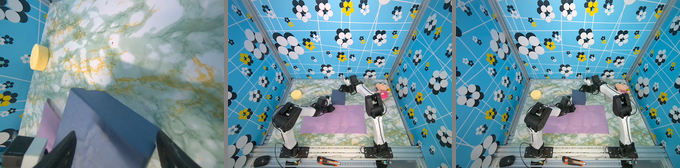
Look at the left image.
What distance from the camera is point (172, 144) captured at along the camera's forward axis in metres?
0.074

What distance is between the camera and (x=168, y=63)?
0.138 meters

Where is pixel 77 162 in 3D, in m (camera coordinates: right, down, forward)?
(-0.044, 0.094, 0.127)

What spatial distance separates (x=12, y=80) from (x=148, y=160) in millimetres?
707

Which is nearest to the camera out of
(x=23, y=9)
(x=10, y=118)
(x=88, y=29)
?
(x=88, y=29)

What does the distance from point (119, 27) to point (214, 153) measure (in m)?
0.228

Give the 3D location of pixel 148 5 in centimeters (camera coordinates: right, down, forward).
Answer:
(6.5, -13.1, 16.3)

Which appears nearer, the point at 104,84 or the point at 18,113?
the point at 104,84

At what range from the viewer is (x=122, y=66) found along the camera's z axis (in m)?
0.185

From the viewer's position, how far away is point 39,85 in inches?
17.02

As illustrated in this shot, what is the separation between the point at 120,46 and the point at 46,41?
410mm

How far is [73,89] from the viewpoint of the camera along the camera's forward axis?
149 millimetres

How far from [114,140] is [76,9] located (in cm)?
36.9

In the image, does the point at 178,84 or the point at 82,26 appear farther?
the point at 82,26

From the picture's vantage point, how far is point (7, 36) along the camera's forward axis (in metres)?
0.456

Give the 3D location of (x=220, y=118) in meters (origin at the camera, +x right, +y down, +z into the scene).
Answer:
(0.122, 0.036, 0.102)

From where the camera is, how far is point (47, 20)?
17.86 inches

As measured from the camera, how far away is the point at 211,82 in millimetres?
109

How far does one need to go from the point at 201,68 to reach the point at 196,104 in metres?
0.044

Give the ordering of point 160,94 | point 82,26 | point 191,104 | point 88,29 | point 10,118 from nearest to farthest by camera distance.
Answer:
1. point 191,104
2. point 160,94
3. point 88,29
4. point 82,26
5. point 10,118

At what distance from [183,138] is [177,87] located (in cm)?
6.2

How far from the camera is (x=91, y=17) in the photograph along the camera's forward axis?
0.843 ft
